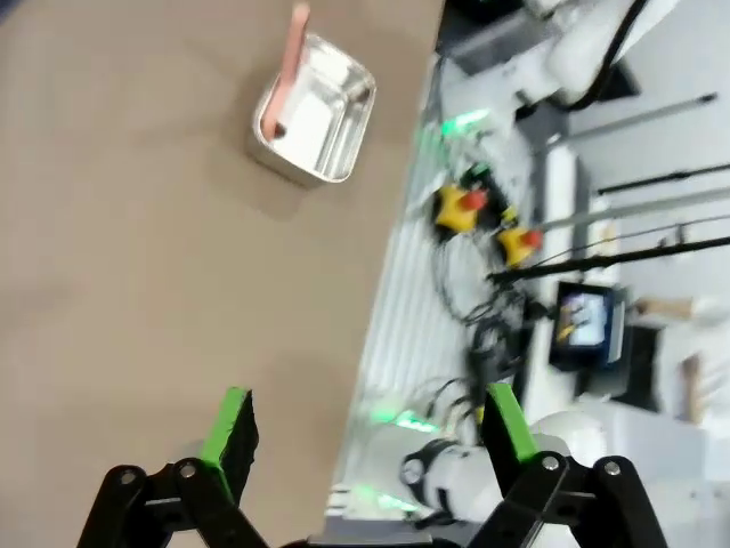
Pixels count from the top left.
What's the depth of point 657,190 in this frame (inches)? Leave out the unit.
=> 85.8
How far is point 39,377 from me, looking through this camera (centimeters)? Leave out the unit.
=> 30.0
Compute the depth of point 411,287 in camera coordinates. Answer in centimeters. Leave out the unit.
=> 78.6
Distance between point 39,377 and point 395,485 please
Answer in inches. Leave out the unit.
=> 20.9
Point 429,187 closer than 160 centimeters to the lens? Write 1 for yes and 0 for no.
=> 1
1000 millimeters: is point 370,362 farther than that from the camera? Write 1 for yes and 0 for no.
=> 0
